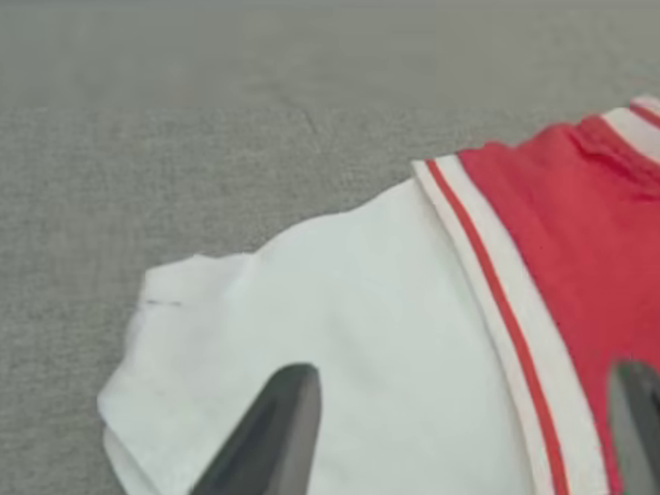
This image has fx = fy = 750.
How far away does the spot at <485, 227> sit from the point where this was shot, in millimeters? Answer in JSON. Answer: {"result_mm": 224}
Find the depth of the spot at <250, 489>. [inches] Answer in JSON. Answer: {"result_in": 3.2}
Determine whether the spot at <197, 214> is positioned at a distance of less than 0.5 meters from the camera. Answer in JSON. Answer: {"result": true}
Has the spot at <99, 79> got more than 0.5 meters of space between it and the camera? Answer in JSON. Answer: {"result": false}
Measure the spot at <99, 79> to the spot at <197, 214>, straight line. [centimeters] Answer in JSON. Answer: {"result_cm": 8.4}
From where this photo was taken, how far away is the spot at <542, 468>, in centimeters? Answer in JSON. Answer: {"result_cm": 17.1}
